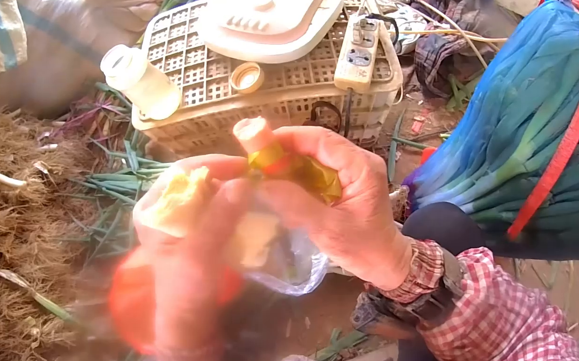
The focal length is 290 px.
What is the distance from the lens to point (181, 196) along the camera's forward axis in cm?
15.7

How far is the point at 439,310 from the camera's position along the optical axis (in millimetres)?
191

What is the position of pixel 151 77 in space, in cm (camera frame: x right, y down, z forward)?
(-24.1, -19.6, 46.1)

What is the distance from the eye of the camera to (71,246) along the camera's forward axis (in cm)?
67.0

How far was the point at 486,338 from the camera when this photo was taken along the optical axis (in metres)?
0.182

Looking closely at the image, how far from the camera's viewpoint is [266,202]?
0.171 metres

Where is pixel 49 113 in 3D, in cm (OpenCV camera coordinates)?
(-84.5, -29.3, 76.3)

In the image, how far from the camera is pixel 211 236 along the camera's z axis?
0.166m

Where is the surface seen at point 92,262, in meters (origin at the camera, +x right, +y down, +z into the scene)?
(-0.602, 0.227, 0.713)

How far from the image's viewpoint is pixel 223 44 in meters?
0.496

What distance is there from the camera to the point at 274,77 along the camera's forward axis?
0.504 meters

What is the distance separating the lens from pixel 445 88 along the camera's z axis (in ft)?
2.491
